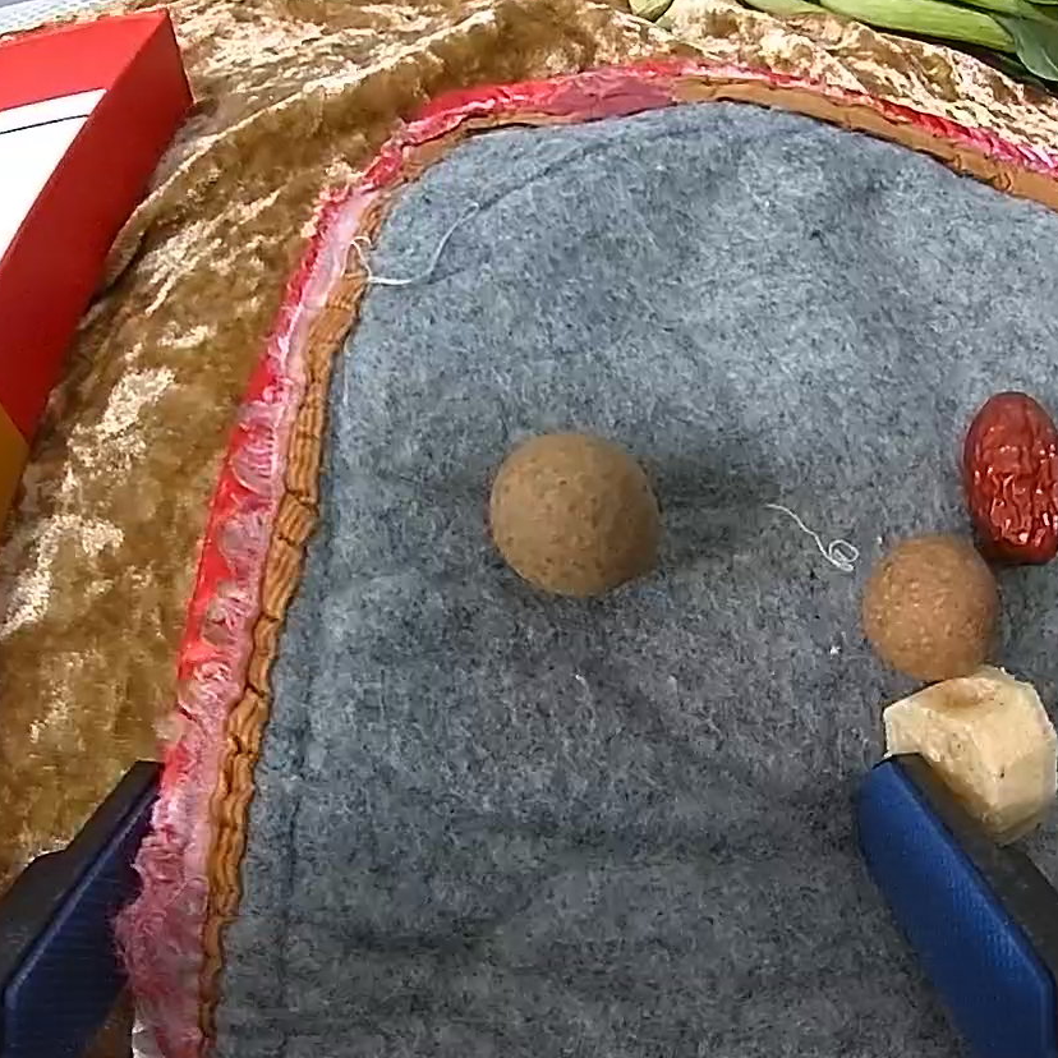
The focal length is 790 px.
Prompt: I'm curious how wide the brown round fruit near (575, 525) is.
Options: 0.5 centimeters | 0.2 centimeters | 1.1 centimeters | 2.3 centimeters
Response: 2.3 centimeters

Prompt: Quick one: depth of the brown round fruit near (575, 525)?
Options: 5.9 centimeters | 10.0 centimeters | 17.2 centimeters
Response: 10.0 centimeters

Prompt: Please report the distance between the lens and the brown patterned cloth.
Options: 3.9 centimeters | 18.3 centimeters | 1.8 centimeters | 8.4 centimeters
Response: 18.3 centimeters

